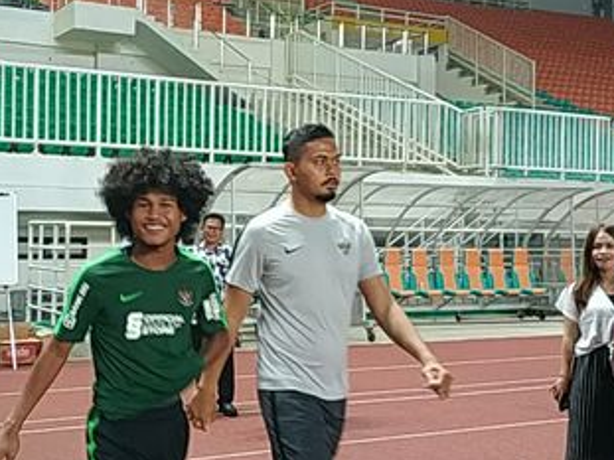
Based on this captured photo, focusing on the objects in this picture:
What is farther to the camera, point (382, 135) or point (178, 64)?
point (178, 64)

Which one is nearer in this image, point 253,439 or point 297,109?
point 253,439

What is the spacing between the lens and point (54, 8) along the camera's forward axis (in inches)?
840

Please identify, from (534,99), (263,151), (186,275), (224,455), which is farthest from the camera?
(534,99)

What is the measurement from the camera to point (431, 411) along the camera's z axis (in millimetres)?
9582

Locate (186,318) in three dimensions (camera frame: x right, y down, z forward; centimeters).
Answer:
(-42, 31, 362)

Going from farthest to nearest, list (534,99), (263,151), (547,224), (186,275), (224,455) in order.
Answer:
(534,99), (547,224), (263,151), (224,455), (186,275)

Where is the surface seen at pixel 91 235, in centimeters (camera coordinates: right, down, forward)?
(-317, 9, 1502)

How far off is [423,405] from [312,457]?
20.8 ft

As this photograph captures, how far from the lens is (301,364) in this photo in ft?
12.5

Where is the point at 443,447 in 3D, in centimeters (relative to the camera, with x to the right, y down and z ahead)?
(102, 163, 790)

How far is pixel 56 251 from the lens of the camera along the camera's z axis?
14.1 meters

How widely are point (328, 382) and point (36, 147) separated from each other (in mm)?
11319

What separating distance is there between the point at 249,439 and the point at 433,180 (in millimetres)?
9048

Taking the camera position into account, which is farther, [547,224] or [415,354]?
[547,224]

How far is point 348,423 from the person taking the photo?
28.8 feet

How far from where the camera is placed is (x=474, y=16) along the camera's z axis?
3424 cm

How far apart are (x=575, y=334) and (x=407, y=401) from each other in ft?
15.8

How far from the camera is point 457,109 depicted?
19.1 metres

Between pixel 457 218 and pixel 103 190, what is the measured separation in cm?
1509

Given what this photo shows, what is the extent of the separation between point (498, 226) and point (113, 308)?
653 inches

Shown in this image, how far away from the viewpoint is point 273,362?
152 inches

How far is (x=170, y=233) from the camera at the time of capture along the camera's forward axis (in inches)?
142
